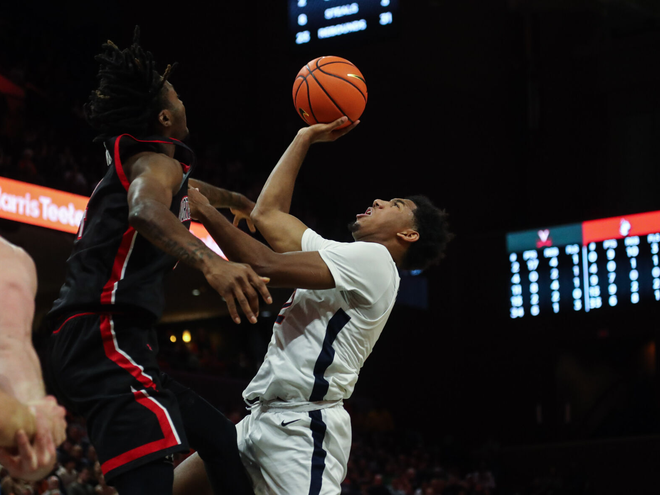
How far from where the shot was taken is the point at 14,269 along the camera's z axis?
6.76 ft

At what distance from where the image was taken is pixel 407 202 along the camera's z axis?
396cm

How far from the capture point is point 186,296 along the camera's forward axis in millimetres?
16887

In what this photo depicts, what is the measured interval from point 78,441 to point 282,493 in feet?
20.6

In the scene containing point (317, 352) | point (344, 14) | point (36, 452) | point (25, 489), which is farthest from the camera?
point (344, 14)

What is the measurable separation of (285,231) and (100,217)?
974 millimetres

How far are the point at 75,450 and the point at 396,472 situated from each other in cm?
612

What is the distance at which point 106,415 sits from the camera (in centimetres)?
287

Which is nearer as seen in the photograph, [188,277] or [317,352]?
[317,352]

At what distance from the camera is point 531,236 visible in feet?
45.2

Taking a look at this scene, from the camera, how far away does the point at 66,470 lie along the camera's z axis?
7.61 metres

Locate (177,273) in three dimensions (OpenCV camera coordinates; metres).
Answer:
(-2.47, 0.42, 14.61)

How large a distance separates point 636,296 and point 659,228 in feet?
3.26

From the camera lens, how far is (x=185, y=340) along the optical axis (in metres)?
19.4

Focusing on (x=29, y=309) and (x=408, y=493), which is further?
(x=408, y=493)

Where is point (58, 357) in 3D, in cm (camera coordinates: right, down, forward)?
(-90, 36, 298)

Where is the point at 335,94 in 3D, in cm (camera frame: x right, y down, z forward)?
(2, -68, 402)

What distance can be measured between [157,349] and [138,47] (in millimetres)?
1114

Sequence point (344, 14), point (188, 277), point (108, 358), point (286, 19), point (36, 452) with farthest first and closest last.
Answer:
1. point (286, 19)
2. point (188, 277)
3. point (344, 14)
4. point (108, 358)
5. point (36, 452)

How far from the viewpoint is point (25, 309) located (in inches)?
80.5

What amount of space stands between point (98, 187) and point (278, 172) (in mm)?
917

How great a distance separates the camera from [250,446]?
3.42m

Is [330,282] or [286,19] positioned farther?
[286,19]
